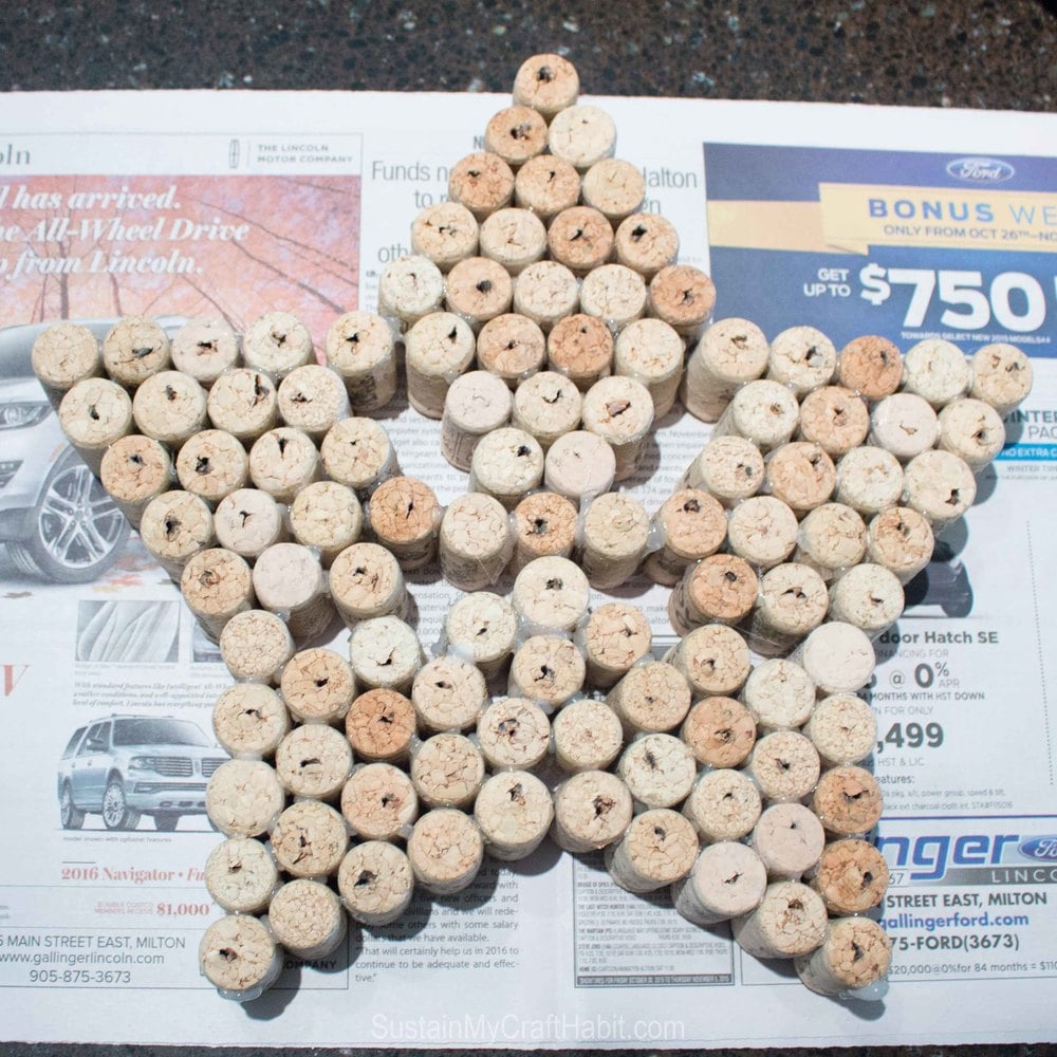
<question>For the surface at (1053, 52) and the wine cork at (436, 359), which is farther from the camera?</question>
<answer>The surface at (1053, 52).</answer>
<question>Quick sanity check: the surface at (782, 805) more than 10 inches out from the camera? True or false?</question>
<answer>True.</answer>
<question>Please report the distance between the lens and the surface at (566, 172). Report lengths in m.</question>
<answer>Approx. 0.577 metres.</answer>
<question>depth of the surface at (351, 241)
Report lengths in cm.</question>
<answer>Approx. 60.6 centimetres.</answer>
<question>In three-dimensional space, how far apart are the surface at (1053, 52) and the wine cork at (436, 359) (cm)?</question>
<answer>Approx. 28.9 centimetres.</answer>
